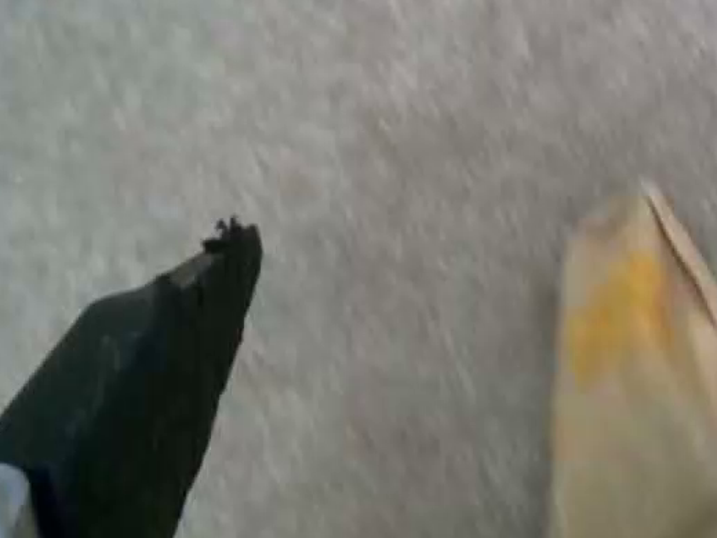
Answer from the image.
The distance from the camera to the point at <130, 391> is 0.09 m.
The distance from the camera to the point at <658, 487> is 0.13 m.
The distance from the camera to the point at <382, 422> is 0.18 m.
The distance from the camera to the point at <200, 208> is 0.21 m.
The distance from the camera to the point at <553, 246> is 0.18 m.
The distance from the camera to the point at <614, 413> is 0.14 m.
